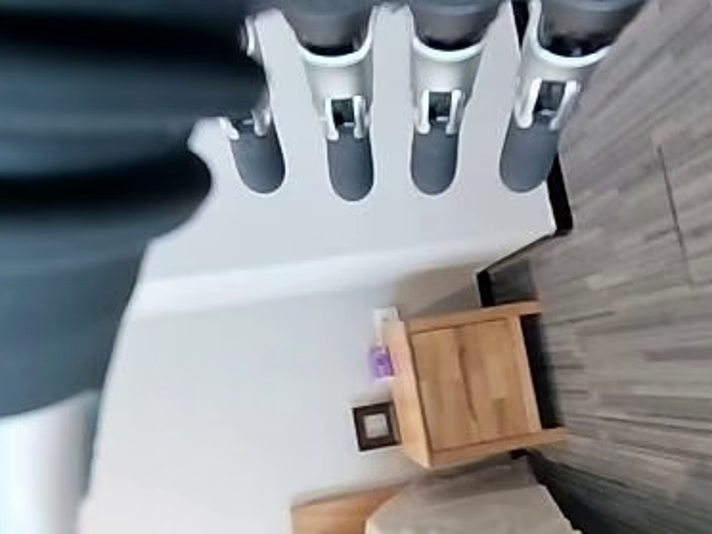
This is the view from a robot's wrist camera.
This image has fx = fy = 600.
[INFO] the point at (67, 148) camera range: 2.6 in.
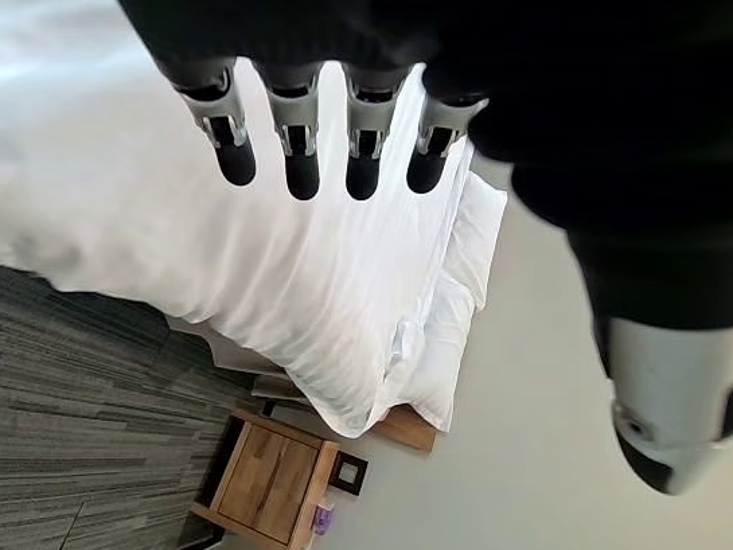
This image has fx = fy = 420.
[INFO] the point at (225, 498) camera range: 52.1 in.
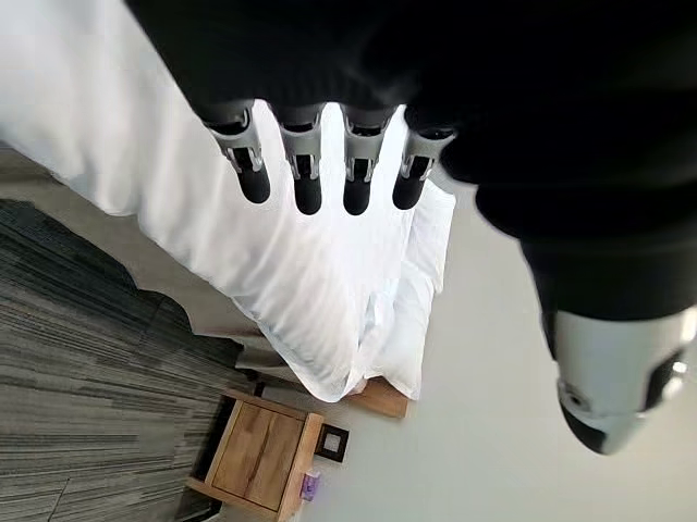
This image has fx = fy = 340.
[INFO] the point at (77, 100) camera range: 6.9 in.
